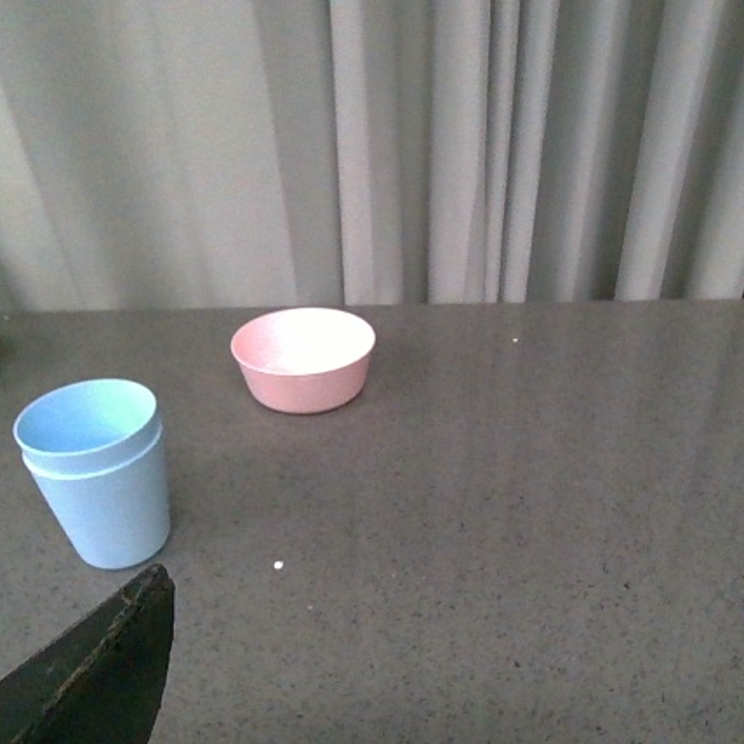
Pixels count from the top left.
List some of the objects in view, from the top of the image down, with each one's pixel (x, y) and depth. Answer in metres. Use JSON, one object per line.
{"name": "pink bowl", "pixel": [296, 360], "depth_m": 0.629}
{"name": "light blue cup", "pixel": [93, 449], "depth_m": 0.432}

